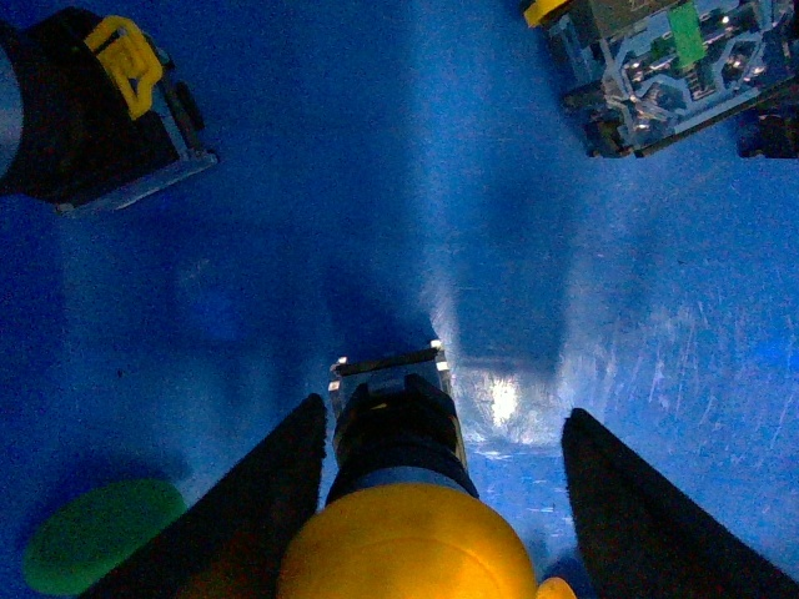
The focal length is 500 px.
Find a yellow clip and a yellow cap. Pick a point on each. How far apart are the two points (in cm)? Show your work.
Yellow clip: pixel (117, 43), depth ≈ 9.0 cm
Yellow cap: pixel (408, 539), depth ≈ 6.3 cm
Offset in the image plane ≈ 9.4 cm
Depth offset = 9.0 − 6.3 = 2.7 cm
Total distance = √(offset in the image plane² + depth offset²) = √(9.4² + 2.7²) = 9.8 cm
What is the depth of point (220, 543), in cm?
6.2
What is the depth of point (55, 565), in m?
0.121
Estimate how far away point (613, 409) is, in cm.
14.1
